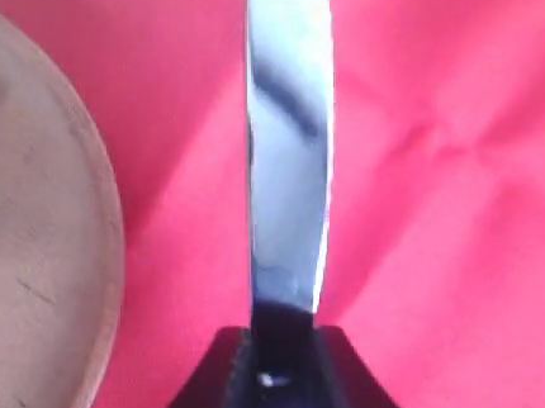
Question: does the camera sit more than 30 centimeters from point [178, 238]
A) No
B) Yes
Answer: A)

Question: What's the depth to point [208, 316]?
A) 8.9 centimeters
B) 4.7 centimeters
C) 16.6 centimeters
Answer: C)

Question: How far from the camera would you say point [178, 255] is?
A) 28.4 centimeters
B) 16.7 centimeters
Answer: B)

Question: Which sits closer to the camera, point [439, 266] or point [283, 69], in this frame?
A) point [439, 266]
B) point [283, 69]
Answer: B)

